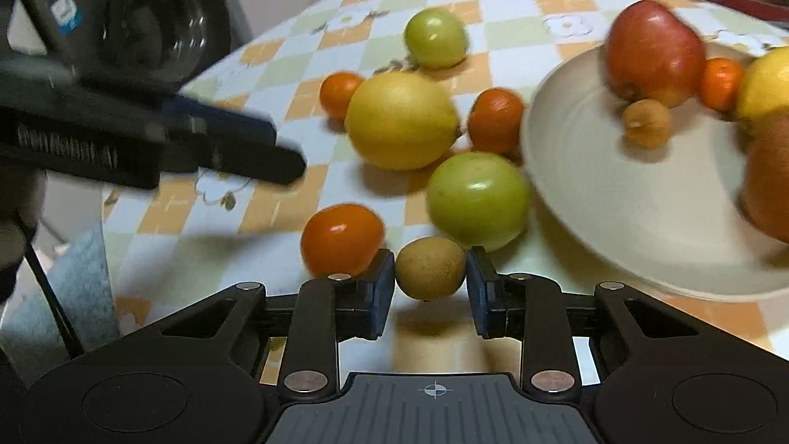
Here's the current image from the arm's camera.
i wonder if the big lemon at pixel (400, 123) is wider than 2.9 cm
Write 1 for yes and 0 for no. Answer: 1
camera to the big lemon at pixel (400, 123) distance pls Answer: ~21.4 cm.
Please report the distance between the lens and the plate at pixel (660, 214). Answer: ~18.0 cm.
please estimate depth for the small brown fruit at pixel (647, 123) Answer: ~19.4 cm.
